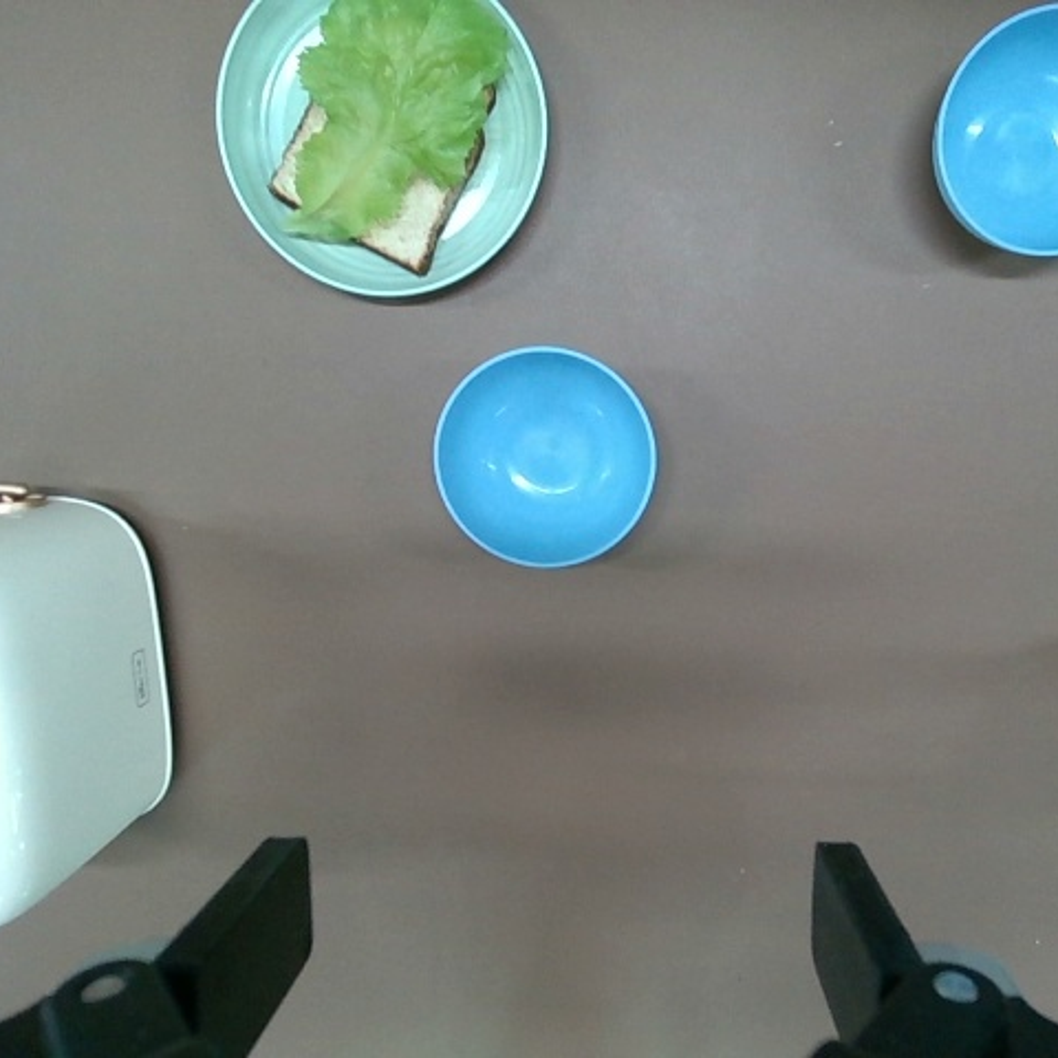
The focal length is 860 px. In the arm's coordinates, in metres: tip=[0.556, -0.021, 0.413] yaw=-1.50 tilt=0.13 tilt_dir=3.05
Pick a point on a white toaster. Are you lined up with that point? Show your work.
White toaster: at (29, 684)
Where the gripper would land: (616, 504)
Gap right in the image ≈ -0.316 m
Gap up in the image ≈ -0.076 m
Image right, in the arm's axes = (cos(yaw), sin(yaw)) = (cos(-1.50), sin(-1.50)) = (0.071, -0.997)
Image up, in the arm's axes = (-sin(yaw), cos(yaw)) = (0.997, 0.071)
Move = gap right · image right + gap up · image up = -0.316 · (0.071, -0.997) + (-0.076) · (0.997, 0.071) = (-0.098, 0.310) m
New position = tip + move = (0.556, -0.021) + (-0.098, 0.310) = (0.458, 0.289) m
Length of the move = √((-0.098)² + 0.310²) = 0.325 m
Lined up (within 0.02 m)? 0.325 ≥ 0.02, so no
